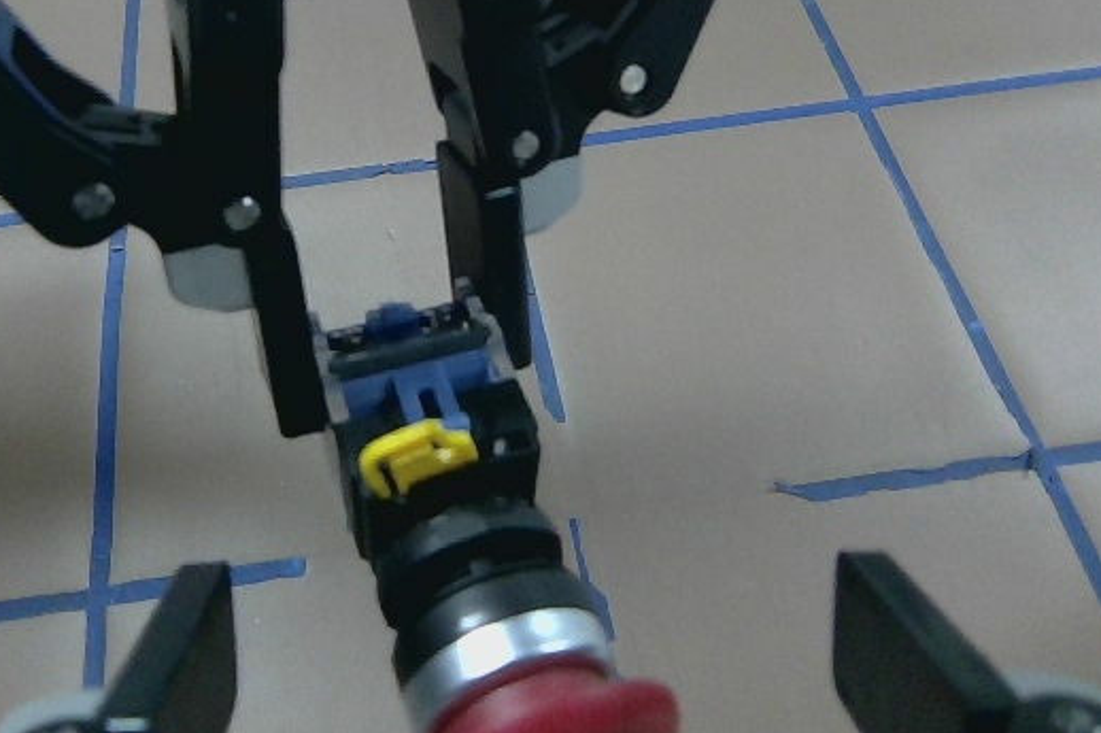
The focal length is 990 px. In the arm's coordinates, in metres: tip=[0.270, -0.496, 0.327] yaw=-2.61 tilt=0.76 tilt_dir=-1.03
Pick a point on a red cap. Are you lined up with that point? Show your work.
Red cap: pixel (562, 697)
Going straight down, the gripper lands at: (527, 598)
Error right in the image: about 0.004 m
Error up in the image: about -0.016 m
Image right, in the arm's axes = (cos(yaw), sin(yaw)) = (cos(-2.61), sin(-2.61)) = (-0.862, -0.507)
Image up, in the arm's axes = (-sin(yaw), cos(yaw)) = (0.507, -0.862)
Move = error right * image right + error up * image up = 0.004 * (-0.862, -0.507) + (-0.016) * (0.507, -0.862) = (-0.012, 0.012) m
Target = tip + move = (0.270, -0.496) + (-0.012, 0.012) = (0.258, -0.484) m
Length of the move = sqrt((-0.012)^2 + 0.012^2) = 0.017 m
Lined up (within 0.02 m)? 0.017 < 0.02, so yes
